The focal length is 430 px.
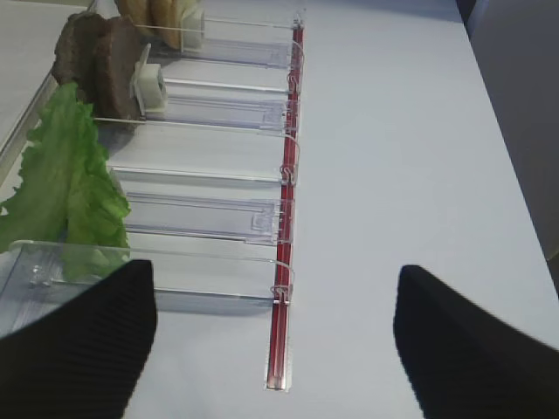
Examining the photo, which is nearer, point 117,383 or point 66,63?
point 117,383

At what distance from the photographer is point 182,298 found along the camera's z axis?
0.966ft

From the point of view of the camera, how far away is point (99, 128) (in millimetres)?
367

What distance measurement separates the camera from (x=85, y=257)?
26.6 cm

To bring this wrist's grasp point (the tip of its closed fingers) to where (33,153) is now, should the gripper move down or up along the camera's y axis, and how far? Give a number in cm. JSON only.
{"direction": "up", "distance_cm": 4.8}

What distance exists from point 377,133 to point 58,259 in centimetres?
28.3

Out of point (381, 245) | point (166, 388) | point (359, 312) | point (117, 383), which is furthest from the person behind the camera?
point (381, 245)

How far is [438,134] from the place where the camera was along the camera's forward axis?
404 mm

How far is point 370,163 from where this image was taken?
37.8 centimetres

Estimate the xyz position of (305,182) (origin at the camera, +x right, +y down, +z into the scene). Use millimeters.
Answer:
(20, -12, 361)

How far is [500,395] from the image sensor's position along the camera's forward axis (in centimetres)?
7.0

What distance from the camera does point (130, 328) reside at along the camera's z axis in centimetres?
10.3

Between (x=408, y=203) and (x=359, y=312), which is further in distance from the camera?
(x=408, y=203)

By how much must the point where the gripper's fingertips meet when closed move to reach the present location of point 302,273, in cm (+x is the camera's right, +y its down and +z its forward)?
(1.6, 3.1, 18.8)

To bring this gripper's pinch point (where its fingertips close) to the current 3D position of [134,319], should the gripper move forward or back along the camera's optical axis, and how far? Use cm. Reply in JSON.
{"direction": "back", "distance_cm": 1.8}

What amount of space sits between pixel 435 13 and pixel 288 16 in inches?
7.22

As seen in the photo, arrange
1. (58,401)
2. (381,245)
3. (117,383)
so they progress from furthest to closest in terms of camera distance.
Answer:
(381,245), (117,383), (58,401)

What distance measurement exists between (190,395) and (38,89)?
0.315 metres

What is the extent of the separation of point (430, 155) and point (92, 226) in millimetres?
285

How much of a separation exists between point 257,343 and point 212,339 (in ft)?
0.096

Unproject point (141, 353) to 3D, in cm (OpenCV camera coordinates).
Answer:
(-3.6, 4.0, 11.0)

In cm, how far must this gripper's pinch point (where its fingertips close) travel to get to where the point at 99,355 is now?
5.1

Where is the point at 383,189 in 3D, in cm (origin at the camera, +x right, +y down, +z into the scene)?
(8.6, -0.6, 36.1)

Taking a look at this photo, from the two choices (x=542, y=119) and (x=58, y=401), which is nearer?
(x=58, y=401)

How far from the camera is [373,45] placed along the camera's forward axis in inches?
19.00

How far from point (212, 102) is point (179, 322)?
0.217 meters

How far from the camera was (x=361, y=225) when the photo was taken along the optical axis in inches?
13.32
